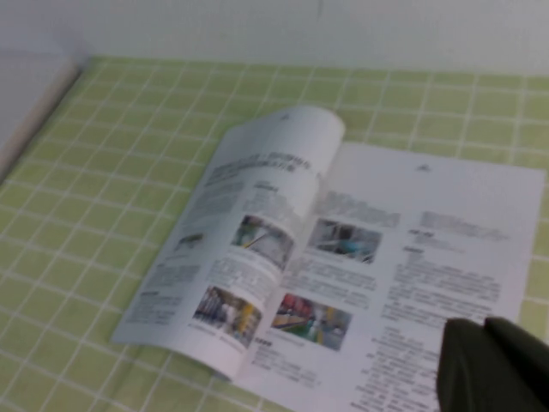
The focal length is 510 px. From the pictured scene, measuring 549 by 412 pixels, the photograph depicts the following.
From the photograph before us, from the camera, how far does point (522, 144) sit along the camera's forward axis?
50.9 cm

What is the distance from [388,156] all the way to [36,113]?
1.766 feet

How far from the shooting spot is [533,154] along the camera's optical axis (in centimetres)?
49.8

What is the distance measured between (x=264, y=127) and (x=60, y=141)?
0.31 m

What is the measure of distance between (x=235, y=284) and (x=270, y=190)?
0.10 metres

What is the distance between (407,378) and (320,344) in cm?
7.5

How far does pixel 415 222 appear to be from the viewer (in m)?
0.48

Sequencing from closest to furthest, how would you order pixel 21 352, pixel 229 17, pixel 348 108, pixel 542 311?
pixel 542 311 → pixel 21 352 → pixel 348 108 → pixel 229 17

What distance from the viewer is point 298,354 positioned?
435 millimetres

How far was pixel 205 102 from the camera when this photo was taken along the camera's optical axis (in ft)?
2.23

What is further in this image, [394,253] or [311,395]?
[394,253]

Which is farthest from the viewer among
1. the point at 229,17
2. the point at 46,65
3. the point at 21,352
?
the point at 46,65

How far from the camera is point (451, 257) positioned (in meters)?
0.45

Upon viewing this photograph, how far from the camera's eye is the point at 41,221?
2.042 feet

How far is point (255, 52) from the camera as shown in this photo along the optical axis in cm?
68.6

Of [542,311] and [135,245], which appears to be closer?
[542,311]

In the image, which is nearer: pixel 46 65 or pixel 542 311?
pixel 542 311

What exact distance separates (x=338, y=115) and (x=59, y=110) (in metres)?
0.42

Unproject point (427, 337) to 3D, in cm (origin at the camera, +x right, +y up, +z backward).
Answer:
(12.6, -9.5, -41.5)

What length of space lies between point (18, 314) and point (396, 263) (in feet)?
1.28

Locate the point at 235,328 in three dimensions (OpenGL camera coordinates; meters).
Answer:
(-0.028, -0.088, -0.416)

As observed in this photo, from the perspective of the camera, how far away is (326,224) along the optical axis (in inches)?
20.03

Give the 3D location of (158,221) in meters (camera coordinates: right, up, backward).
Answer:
(-0.124, -0.002, -0.572)
